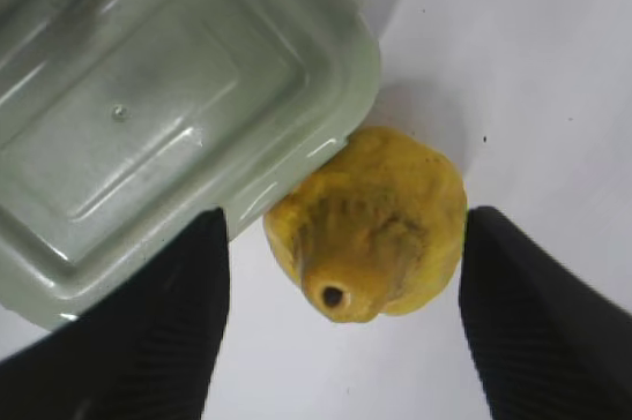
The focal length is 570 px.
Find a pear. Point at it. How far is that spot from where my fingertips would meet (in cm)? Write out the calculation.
Where the fingertips would meet: pixel (346, 246), depth ≈ 12.1 cm
Pear: pixel (372, 219), depth ≈ 18.6 cm
Ahead = object depth - fingertip depth = 18.6 - 12.1 = 6.5 cm
Right of the fingertips ≈ 0.8 cm
Down from the fingertips ≈ 0.5 cm
Total distance = √(ahead² + right² + down²) = √(6.5² + 0.8² + 0.5²) = 6.6 cm
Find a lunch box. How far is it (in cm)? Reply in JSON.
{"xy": [154, 92], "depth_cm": 17.7}
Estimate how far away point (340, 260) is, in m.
0.171
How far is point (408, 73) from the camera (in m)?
0.242
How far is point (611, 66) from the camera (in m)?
0.250
